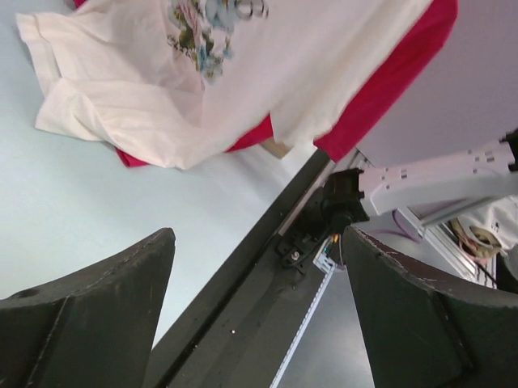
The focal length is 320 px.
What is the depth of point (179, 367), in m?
0.395
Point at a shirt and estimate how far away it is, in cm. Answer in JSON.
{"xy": [202, 81], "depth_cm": 46.0}
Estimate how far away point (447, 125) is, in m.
0.678
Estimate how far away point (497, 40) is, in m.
0.554
